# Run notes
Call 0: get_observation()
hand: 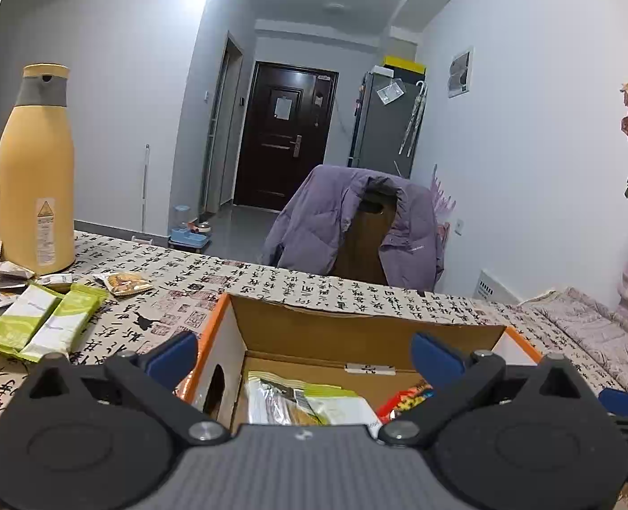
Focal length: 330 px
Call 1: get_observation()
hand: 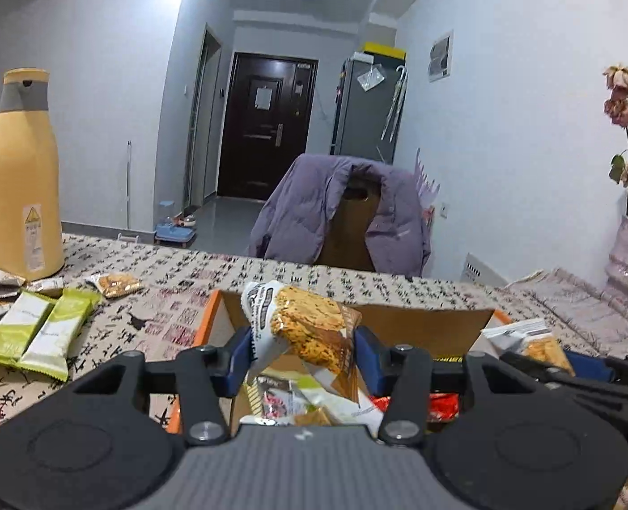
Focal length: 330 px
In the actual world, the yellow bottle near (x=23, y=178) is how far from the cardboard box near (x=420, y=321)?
~0.54 m
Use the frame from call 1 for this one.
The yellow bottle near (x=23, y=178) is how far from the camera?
~0.31 m
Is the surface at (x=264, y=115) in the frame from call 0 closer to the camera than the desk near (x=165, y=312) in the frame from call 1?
Nope
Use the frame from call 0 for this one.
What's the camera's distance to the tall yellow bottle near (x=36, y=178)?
~0.33 m
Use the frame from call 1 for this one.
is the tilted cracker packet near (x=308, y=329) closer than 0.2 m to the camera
Yep
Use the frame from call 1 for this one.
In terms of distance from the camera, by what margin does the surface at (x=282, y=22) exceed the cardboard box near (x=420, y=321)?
~3.34 m
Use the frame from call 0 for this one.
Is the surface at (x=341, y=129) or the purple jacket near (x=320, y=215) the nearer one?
The purple jacket near (x=320, y=215)
